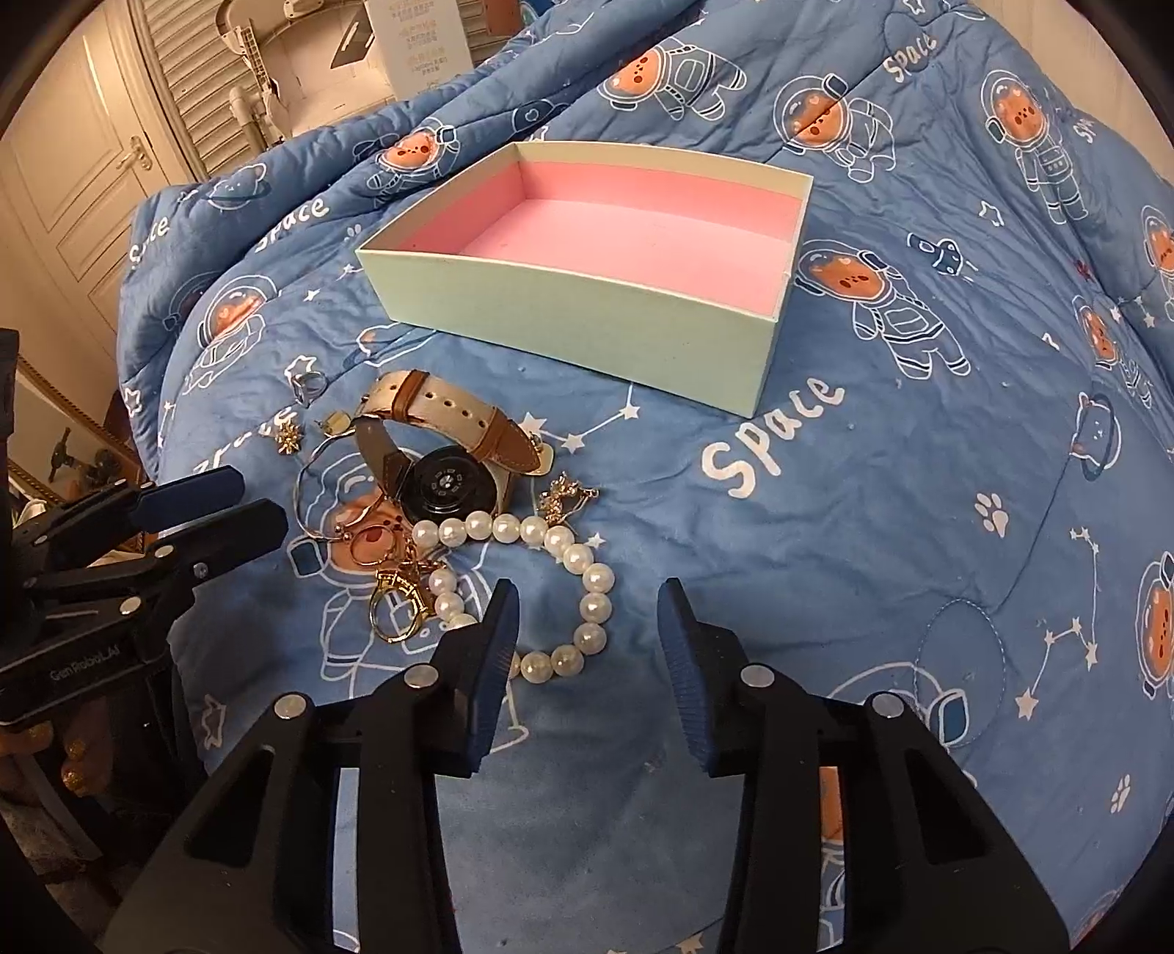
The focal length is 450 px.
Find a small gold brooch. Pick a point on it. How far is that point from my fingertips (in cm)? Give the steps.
Where the fingertips would meet: at (589, 597), depth ≈ 12.9 cm
Small gold brooch: at (564, 498), depth ≈ 15.5 cm
Ahead = object depth − fingertip depth = 15.5 − 12.9 = 2.6 cm
Right of the fingertips ≈ -0.8 cm
Down from the fingertips ≈ -2.8 cm
Total distance = √(ahead² + right² + down²) = √(2.6² + (-0.8)² + (-2.8)²) = 3.9 cm
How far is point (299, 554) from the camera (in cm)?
15.1
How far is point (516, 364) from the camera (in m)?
0.19
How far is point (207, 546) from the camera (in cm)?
10.1
